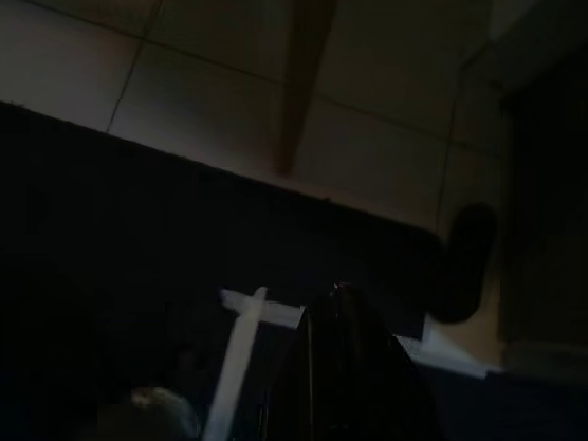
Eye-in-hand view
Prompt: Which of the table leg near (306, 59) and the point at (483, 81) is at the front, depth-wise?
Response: the table leg near (306, 59)

